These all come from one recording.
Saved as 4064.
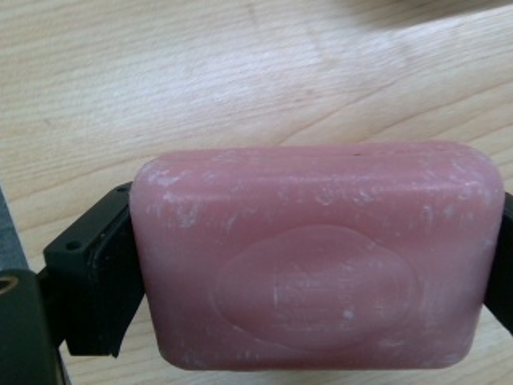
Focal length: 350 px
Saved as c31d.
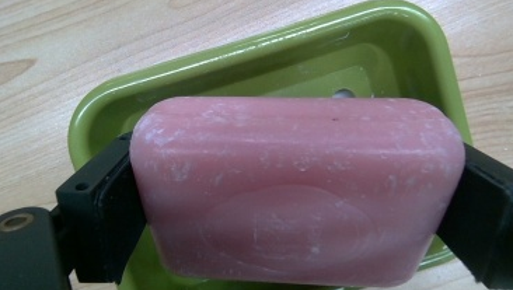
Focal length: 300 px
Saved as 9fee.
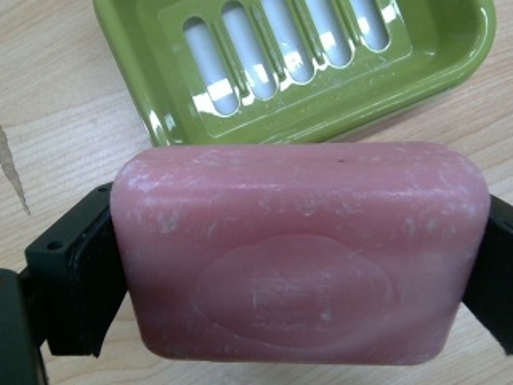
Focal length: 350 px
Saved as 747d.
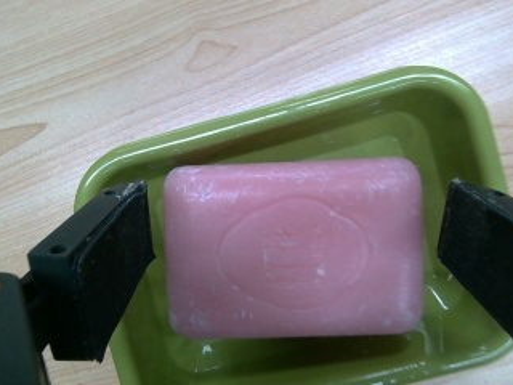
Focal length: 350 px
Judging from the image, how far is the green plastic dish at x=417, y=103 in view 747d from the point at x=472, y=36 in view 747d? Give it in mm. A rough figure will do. 53
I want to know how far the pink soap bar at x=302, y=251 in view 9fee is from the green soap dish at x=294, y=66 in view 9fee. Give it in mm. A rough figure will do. 102
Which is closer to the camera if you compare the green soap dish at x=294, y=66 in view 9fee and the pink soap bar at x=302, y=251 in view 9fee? pink soap bar
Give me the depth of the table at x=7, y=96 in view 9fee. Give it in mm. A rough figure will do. 152
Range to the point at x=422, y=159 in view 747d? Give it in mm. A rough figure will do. 124
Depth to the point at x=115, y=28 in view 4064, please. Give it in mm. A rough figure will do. 123
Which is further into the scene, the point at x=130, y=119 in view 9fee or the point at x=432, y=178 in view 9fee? point at x=130, y=119 in view 9fee
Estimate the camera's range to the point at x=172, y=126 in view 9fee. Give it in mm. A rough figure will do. 127
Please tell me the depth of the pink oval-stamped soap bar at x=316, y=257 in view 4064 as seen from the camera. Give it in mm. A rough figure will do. 71
